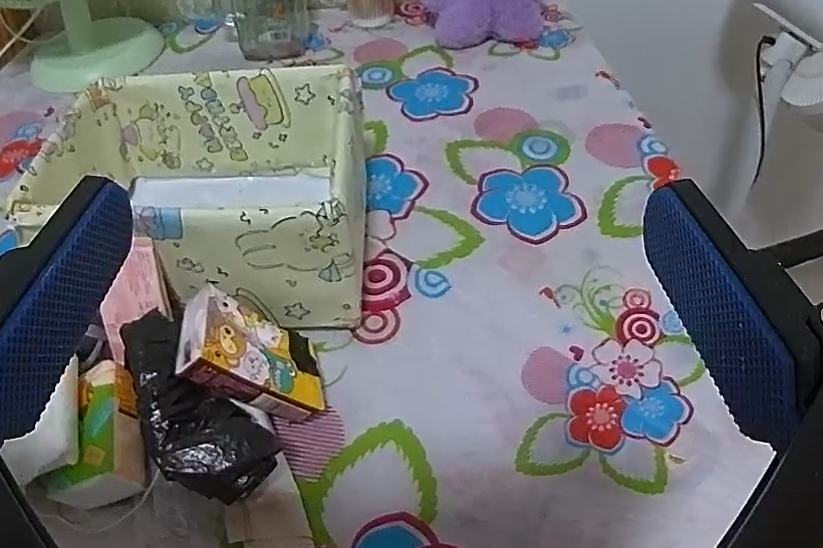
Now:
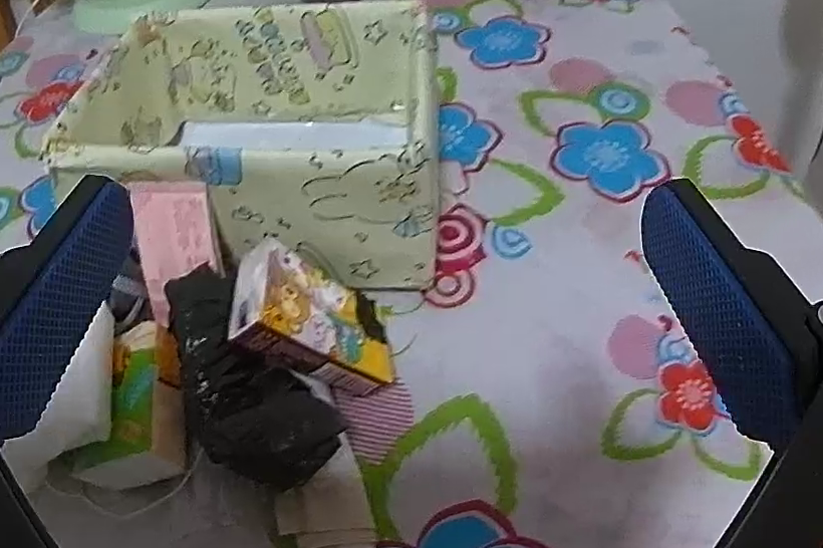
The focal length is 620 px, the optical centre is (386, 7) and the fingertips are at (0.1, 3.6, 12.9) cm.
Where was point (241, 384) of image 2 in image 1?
[188, 412]
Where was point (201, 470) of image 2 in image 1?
[158, 487]
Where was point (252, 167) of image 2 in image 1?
[191, 224]
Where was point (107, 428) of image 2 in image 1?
[75, 453]
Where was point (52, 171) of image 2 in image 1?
[17, 228]
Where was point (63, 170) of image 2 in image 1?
[27, 228]
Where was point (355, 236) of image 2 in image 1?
[286, 281]
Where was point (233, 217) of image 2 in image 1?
[178, 266]
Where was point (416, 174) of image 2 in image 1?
[334, 227]
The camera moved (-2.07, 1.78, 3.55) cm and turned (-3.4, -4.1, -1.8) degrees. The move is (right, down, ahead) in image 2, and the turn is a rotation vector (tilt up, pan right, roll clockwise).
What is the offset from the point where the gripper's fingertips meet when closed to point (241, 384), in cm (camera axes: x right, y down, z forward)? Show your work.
Same point in image 1: (188, 412)
Lens distortion: too large to triangulate
Estimated depth ≈ 20.8 cm
Right of the camera ≈ -5.8 cm
Down from the camera ≈ 15.0 cm
Offset = (right, down, depth) − fingertips = (-5.8, 15.0, 20.8) − (0.1, 3.6, 12.9) = (-5.9, 11.4, 7.9) cm
Between the fingers? no
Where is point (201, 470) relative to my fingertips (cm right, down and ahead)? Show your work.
Same point in image 1: (158, 487)
Lens distortion: too large to triangulate
Estimated depth ≈ 19.3 cm
Right of the camera ≈ -7.6 cm
Down from the camera ≈ 19.0 cm
Offset = (right, down, depth) − fingertips = (-7.6, 19.0, 19.3) − (0.1, 3.6, 12.9) = (-7.7, 15.4, 6.4) cm
Between the fingers? no
